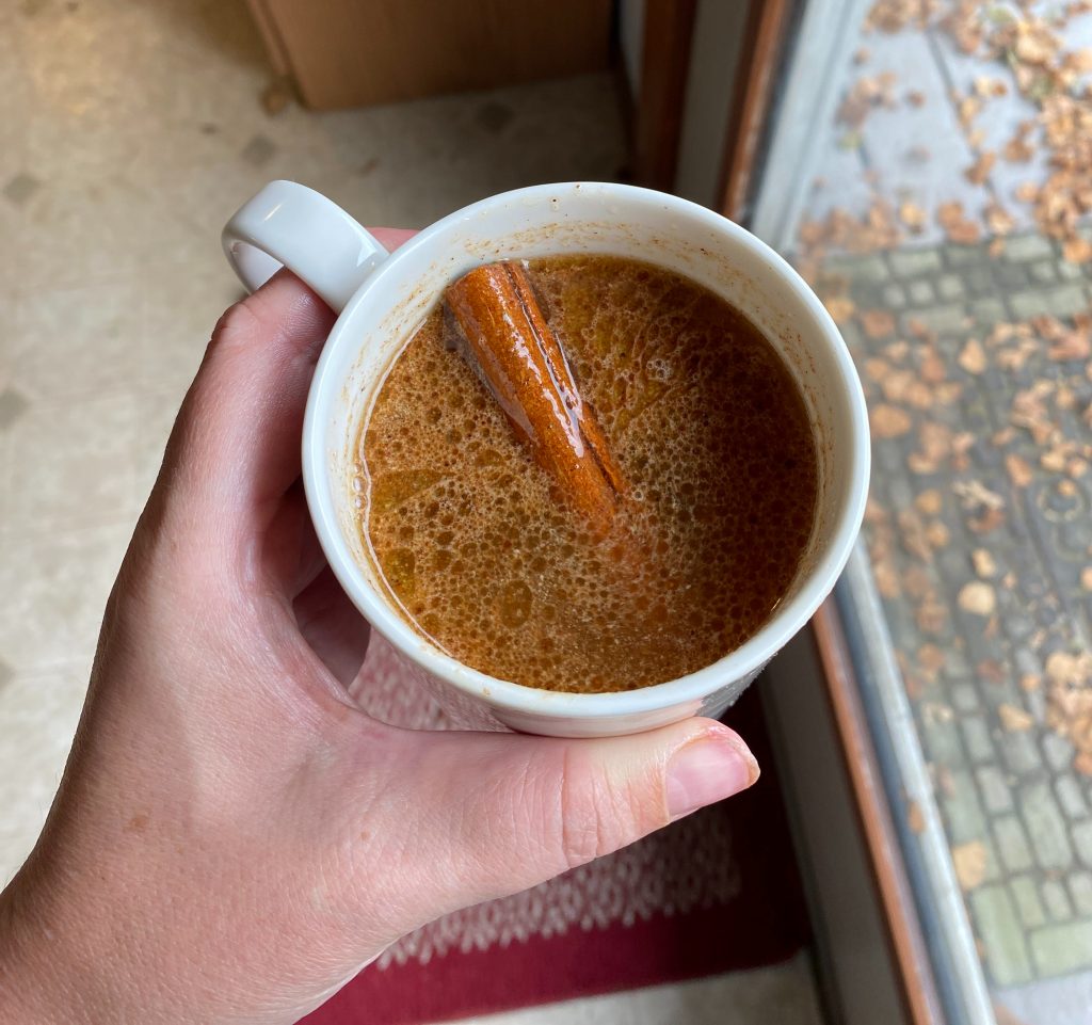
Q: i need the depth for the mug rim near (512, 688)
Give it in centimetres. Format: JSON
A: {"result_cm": 20.6}
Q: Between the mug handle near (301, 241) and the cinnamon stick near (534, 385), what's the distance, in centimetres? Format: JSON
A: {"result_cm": 4.4}
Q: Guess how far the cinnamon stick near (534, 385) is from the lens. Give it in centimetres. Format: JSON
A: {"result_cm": 23.8}
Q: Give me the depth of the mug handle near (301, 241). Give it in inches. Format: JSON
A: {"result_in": 9.1}
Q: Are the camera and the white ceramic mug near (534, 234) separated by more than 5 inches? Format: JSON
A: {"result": true}
